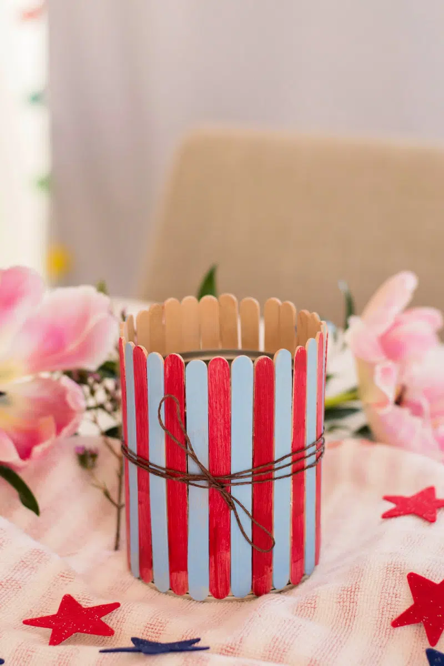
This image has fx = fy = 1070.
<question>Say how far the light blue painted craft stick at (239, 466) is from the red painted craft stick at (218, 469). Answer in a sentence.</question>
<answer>I get 0.4in.</answer>
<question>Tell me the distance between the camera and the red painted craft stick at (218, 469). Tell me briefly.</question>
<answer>Close to 19.5in.</answer>
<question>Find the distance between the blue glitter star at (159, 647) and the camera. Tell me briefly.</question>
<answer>Approximately 17.8in.</answer>
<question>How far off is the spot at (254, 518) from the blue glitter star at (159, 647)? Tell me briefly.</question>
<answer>Somewhere around 3.2in.</answer>
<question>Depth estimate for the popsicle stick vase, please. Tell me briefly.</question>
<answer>19.4in, roughly.</answer>
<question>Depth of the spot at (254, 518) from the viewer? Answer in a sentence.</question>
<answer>It's about 19.9in away.</answer>
